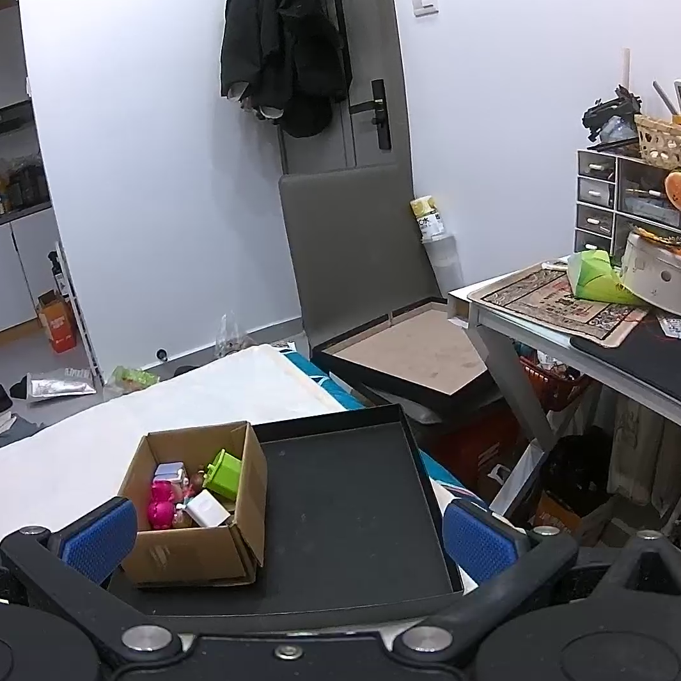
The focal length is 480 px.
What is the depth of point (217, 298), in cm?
199.8
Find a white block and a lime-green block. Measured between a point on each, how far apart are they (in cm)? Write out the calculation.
White block: at (210, 510), depth: about 59.4 cm
Lime-green block: at (226, 474), depth: about 61.5 cm
Gap in the image plane: about 4.9 cm
Depth gap = 61.5 - 59.4 = 2.1 cm
Distance = sqrt(gap in the image plane^2 + depth gap^2) = sqrt(4.9^2 + 2.1^2) = 5.3 cm
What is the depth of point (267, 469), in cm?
71.1
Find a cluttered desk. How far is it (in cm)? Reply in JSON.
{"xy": [659, 362], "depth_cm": 38.7}
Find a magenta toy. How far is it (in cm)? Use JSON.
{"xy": [162, 506], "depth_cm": 60.2}
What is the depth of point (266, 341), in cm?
217.0
